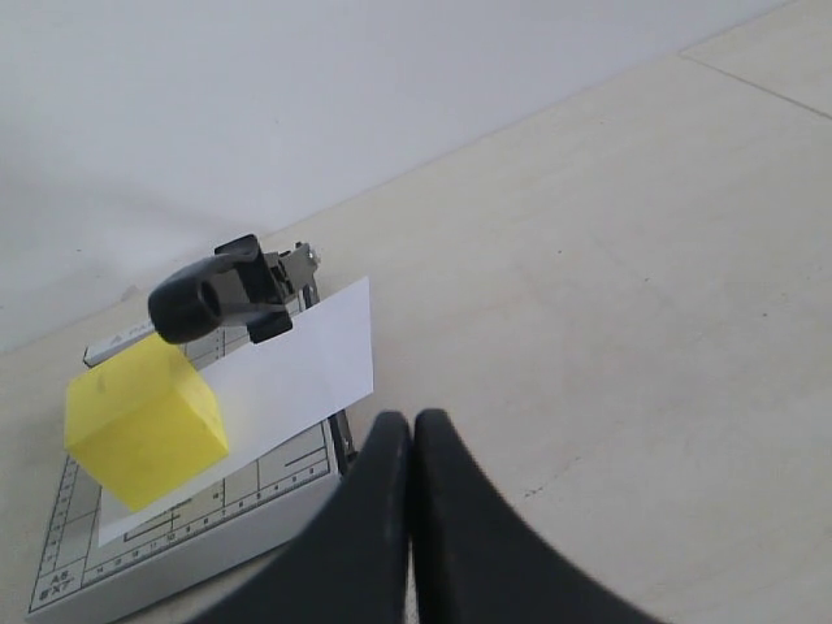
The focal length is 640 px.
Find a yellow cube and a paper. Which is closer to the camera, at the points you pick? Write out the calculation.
Yellow cube: pixel (143, 429), depth ≈ 33.3 cm
Paper: pixel (278, 386), depth ≈ 39.3 cm
Depths: 33.3 < 39.3
Closer: yellow cube
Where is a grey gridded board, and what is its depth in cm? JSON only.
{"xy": [87, 584], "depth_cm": 32.6}
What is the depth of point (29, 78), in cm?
51.5
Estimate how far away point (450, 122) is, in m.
0.619
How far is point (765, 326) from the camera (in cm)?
34.5
